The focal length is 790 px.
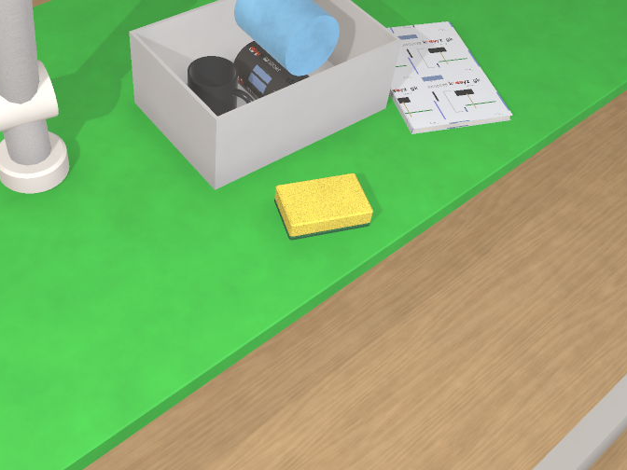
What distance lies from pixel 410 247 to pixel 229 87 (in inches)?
38.38

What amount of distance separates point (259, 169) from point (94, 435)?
419 millimetres

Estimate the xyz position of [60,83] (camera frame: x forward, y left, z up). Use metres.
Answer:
(1.117, 0.361, 0.216)

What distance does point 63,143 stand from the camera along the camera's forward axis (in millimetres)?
998

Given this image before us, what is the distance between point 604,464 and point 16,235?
1.227 m

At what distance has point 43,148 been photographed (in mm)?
958

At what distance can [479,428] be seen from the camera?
1611 mm

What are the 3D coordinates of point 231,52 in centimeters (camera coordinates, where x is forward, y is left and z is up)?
(116.2, 12.0, 26.8)

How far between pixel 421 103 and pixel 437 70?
86mm

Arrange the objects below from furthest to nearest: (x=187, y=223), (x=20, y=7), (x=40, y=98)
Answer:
(x=187, y=223) > (x=40, y=98) > (x=20, y=7)

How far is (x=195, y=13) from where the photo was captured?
3.492ft

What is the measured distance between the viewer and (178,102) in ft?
3.246

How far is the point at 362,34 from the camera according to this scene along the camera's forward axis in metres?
1.121

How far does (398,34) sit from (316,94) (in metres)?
0.303

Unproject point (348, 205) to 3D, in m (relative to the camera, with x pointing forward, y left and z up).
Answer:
(0.987, -0.043, 0.037)

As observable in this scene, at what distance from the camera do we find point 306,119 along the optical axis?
1047mm

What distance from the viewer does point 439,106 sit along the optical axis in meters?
1.158

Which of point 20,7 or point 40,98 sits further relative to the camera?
point 40,98

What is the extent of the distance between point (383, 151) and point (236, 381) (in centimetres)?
71.0

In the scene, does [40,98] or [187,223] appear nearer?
[40,98]

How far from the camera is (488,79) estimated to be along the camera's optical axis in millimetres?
1212

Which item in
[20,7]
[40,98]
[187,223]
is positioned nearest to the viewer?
[20,7]
